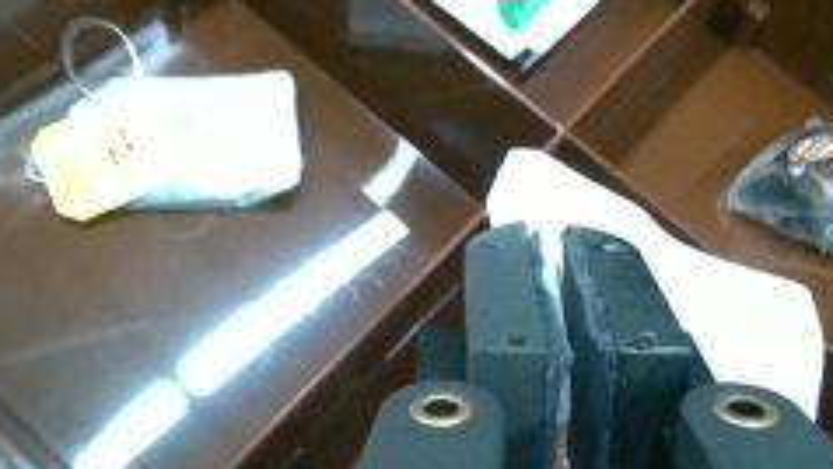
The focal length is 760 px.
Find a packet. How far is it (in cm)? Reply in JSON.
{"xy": [820, 187], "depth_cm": 22.7}
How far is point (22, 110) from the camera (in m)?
0.201
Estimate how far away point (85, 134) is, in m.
0.197
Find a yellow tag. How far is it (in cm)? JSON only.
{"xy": [96, 166], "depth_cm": 19.5}
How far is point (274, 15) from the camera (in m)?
0.227
